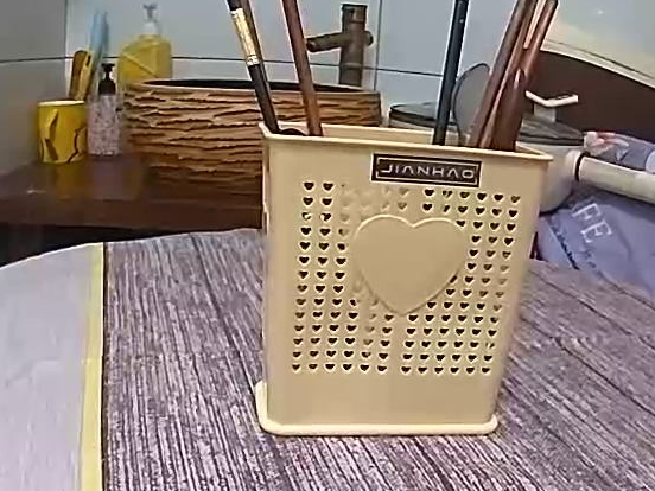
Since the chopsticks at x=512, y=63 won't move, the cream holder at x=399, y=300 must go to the right in the image to meet it.
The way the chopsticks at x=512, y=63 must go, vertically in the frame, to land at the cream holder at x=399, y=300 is down.
